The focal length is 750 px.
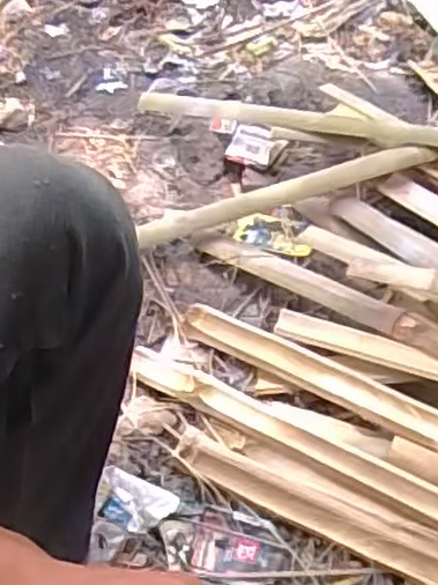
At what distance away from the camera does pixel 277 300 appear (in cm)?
91.2

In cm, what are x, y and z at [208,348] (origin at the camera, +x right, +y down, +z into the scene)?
(-1.2, 6.6, 87.2)

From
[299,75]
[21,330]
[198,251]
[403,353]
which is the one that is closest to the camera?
[21,330]

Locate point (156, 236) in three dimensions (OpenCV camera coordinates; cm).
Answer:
(-8.0, -7.1, 95.6)

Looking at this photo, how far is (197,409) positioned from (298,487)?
0.14m

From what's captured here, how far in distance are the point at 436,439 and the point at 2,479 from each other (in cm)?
46.5

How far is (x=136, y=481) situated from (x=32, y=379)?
37.9 centimetres

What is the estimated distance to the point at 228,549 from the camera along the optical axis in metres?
0.74

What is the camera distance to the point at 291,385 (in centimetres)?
83.4

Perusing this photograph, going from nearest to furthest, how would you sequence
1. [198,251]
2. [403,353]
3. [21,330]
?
[21,330] < [403,353] < [198,251]

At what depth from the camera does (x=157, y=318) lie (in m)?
0.91

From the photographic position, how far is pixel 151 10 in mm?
1268

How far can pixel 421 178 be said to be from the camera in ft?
3.18

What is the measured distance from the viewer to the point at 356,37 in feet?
4.05

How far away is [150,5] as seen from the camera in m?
1.27

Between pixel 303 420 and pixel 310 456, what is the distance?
0.191 ft

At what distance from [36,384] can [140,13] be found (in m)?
0.97

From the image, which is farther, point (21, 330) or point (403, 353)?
point (403, 353)

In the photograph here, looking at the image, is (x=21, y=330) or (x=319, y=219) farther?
(x=319, y=219)

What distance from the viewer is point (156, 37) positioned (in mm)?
1235

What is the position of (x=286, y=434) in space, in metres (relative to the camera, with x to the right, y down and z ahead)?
(0.071, 0.151, 0.788)

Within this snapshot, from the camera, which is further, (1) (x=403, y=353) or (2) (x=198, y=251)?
(2) (x=198, y=251)

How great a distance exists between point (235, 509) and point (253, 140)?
1.755ft
